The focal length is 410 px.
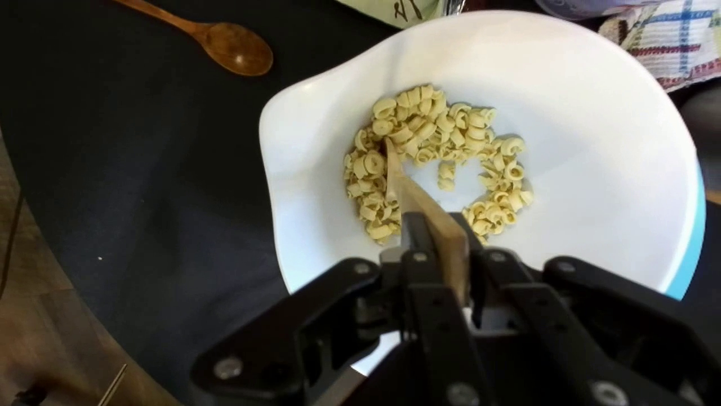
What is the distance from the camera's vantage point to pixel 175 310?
1.533 ft

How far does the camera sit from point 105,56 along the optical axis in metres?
0.383

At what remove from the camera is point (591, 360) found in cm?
7.8

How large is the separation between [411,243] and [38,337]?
1.644 m

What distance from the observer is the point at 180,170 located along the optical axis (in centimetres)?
42.0

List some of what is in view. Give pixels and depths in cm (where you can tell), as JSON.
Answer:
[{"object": "pasta", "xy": [416, 122]}, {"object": "cloth", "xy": [675, 40], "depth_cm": 39.1}, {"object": "stick", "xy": [419, 197]}, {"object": "spoon", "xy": [236, 48], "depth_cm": 37.4}]

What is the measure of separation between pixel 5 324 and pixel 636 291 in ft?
5.709

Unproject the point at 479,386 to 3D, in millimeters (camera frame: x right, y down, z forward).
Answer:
(20, 31, 71)

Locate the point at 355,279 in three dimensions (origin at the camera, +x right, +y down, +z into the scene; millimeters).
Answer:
(-2, 21, 115)

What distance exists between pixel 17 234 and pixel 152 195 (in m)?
1.119

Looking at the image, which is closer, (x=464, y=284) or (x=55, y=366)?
(x=464, y=284)

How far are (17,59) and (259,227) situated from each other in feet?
0.875

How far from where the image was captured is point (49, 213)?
42.5 cm

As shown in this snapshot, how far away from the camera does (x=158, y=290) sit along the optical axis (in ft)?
1.503

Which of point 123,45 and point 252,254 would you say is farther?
point 252,254

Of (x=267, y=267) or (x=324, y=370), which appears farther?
(x=267, y=267)

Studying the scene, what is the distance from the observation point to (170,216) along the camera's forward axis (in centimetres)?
43.4

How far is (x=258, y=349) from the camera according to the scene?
0.292 feet
